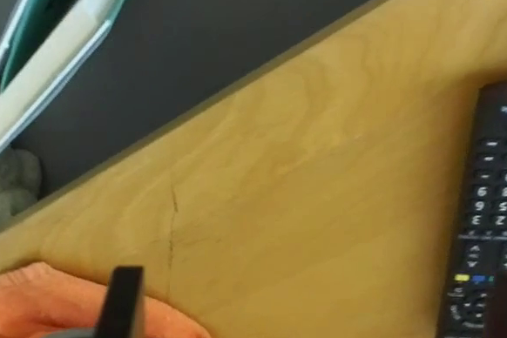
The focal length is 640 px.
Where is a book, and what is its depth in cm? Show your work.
Pixel: (53, 36)
Endpoints: (6, 28), (80, 66)
Size in the image = √((80 − 6)² + (66 − 28)²) = 83 px
Actual size ≈ 5.2 cm
Distance from the camera = focal length × actual size / size in the image = 640 × 5.2 / 83 = 40.1 cm
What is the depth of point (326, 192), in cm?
43.8
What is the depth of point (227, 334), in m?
0.519
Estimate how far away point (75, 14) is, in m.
0.397
